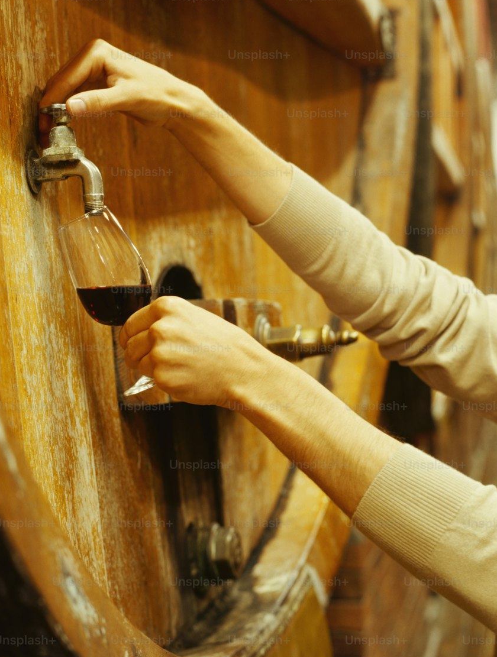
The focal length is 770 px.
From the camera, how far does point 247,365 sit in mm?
826

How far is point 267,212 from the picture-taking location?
118 cm

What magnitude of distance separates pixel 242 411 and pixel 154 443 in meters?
0.19

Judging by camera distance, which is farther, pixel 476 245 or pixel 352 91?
pixel 476 245

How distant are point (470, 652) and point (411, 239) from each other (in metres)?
1.79

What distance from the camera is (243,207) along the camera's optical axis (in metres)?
1.17

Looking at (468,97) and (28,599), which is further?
(468,97)

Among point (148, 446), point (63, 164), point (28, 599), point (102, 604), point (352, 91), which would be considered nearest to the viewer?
point (28, 599)

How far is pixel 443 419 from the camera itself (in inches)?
131

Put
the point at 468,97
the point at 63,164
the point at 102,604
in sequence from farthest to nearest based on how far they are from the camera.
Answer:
the point at 468,97 > the point at 63,164 > the point at 102,604

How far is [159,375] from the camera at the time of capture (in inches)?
30.8

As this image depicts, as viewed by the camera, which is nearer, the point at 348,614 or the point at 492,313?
the point at 492,313

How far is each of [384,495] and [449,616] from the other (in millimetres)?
2694

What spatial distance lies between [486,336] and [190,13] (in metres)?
0.71

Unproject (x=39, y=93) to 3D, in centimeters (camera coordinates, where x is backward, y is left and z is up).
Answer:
(-77, 21, 24)

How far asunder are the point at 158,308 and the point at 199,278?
36cm

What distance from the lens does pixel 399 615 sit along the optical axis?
246 centimetres

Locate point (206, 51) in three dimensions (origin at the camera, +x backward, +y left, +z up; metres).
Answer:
(-1.19, 0.07, 0.43)

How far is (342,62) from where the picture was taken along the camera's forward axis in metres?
1.82

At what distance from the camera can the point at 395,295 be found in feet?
4.19

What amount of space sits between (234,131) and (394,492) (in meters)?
0.54

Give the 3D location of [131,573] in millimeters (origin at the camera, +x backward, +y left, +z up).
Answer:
(-888, 134, -281)

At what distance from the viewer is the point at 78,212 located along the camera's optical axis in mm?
829
